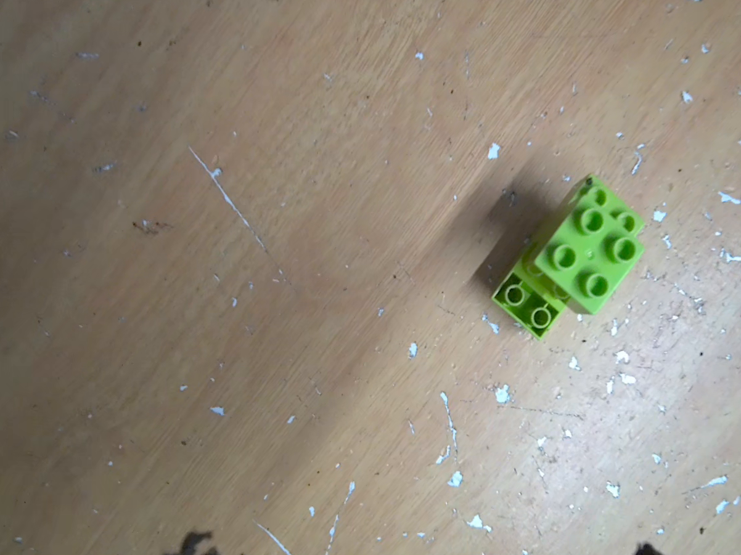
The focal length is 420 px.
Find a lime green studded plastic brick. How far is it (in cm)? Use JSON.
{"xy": [528, 295], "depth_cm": 20.5}
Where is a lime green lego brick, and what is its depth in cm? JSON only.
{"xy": [590, 251], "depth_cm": 16.0}
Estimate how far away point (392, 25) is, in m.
0.205
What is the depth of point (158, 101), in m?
0.206
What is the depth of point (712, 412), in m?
0.224
